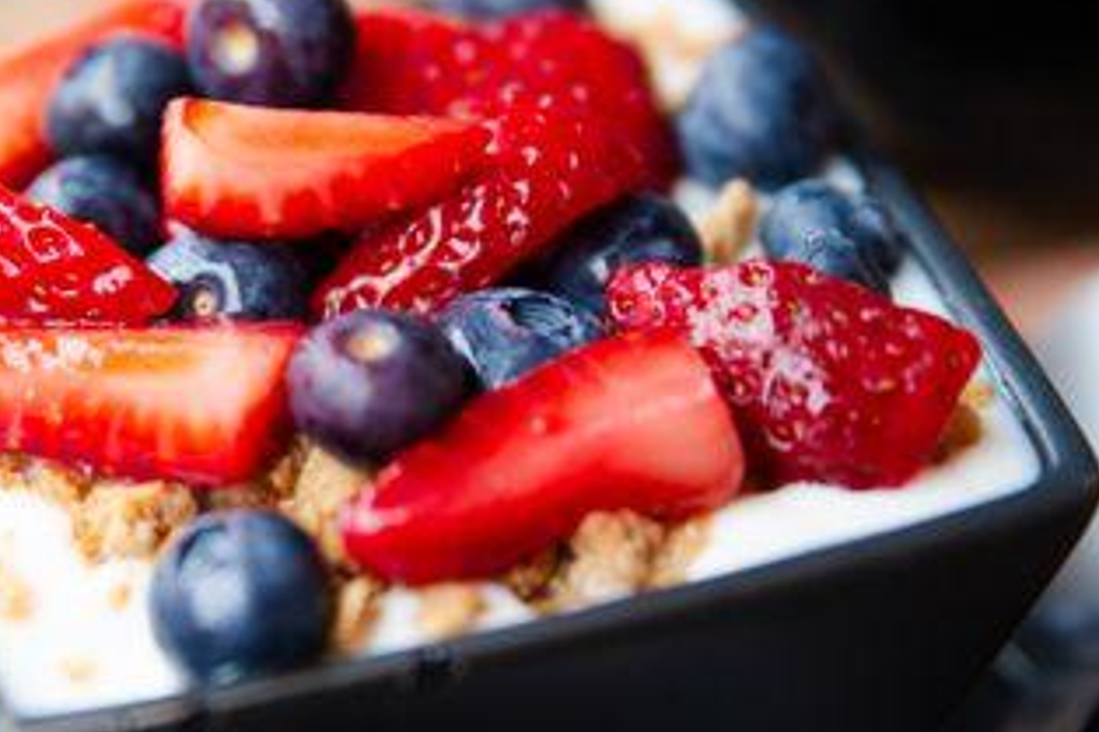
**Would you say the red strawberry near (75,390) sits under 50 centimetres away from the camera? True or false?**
True

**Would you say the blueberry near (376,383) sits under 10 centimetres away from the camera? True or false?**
False

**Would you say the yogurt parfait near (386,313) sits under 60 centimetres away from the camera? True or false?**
True

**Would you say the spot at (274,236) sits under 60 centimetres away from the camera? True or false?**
True

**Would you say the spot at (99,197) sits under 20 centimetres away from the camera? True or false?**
False

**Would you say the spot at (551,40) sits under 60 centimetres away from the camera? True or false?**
True

